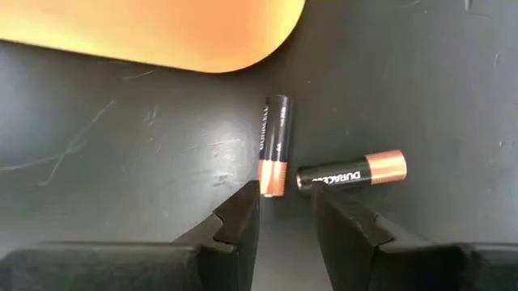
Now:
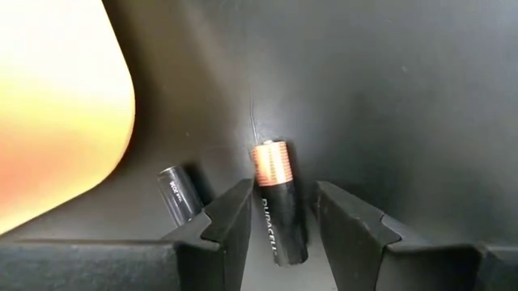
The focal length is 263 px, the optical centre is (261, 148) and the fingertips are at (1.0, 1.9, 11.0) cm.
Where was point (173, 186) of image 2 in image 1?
[283, 111]
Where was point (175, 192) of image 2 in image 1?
[281, 117]
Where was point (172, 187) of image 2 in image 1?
[282, 111]
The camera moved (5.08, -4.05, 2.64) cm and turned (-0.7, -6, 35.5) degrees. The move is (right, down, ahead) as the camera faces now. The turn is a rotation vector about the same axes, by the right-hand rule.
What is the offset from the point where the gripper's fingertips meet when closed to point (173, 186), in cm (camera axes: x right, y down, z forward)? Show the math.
Same point in image 1: (283, 111)
Lens distortion: small
With the camera's turn undone = (283, 111) rotated by (0.7, 6, -35.5) degrees = (282, 93)
Shift in x = 282 - 173 = 109 px
Pixels from centre = 282 - 261 = 21 px
Depth = (focal length * move right - pixels from centre * move ahead) / shift = (263 * 5.08 - 21 * 2.64) / 109 = (1336.04 - 55.44) / 109 = 1280.6 / 109 = 11.7 cm
Right of the camera = (x - centre x) * depth / focal length = (173 - 261) * 11.7 / 263 = -3.9 cm
Down from the camera = (y - centre y) * depth / focal length = (186 - 148) * 11.7 / 263 = 1.7 cm
Offset = (right, down, depth) - fingertips = (-3.9, 1.7, 11.7) - (1.0, 1.9, 11.0) = (-4.9, -0.2, 0.7) cm
Between the fingers? maybe
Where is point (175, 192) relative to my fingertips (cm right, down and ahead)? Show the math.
Same point in image 1: (281, 117)
Lens distortion: small
With the camera's turn undone = (281, 117) rotated by (0.7, 6, -35.5) degrees = (284, 99)
Shift in x = 284 - 175 = 109 px
Pixels from centre = 284 - 261 = 23 px
Depth = (focal length * move right - pixels from centre * move ahead) / shift = (263 * 5.08 - 23 * 2.64) / 109 = (1336.04 - 60.72) / 109 = 1275.32 / 109 = 11.7 cm
Right of the camera = (x - centre x) * depth / focal length = (175 - 261) * 11.7 / 263 = -3.8 cm
Down from the camera = (y - centre y) * depth / focal length = (192 - 148) * 11.7 / 263 = 2.0 cm
Offset = (right, down, depth) - fingertips = (-3.8, 2.0, 11.7) - (1.0, 1.9, 11.0) = (-4.8, 0.1, 0.7) cm
Between the fingers? maybe
